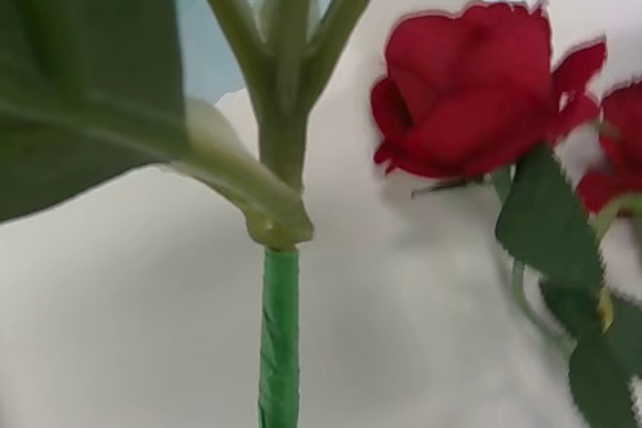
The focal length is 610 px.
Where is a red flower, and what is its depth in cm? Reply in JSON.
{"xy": [479, 88], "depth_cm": 21.1}
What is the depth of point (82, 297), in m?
0.222
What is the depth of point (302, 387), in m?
0.235
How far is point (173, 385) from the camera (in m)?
0.224
